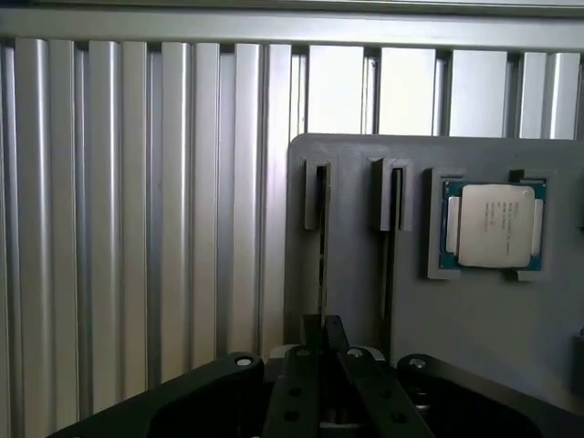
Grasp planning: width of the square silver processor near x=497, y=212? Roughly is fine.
About 4 cm.
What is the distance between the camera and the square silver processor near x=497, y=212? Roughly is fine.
About 18 cm.
